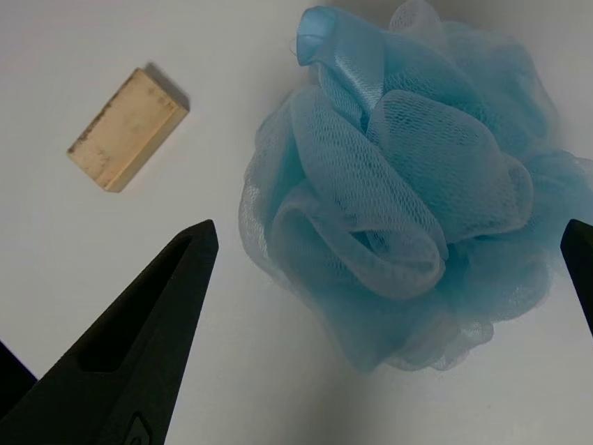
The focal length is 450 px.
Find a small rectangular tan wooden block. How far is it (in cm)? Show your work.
Location: (126, 129)
Edge pixels: (88, 176), (170, 81)
Size in pixels = sqrt((170 - 88)^2 + (176 - 81)^2) = 125 px
True size: about 6.8 cm
Distance from the camera = focal length * true size / size in pixels = 450 * 6.8 / 125 = 24.5 cm
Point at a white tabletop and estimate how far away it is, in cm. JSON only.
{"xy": [4, 84], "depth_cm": 25.1}
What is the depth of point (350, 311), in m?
0.177
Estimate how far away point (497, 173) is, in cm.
15.5
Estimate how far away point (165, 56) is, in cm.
24.7
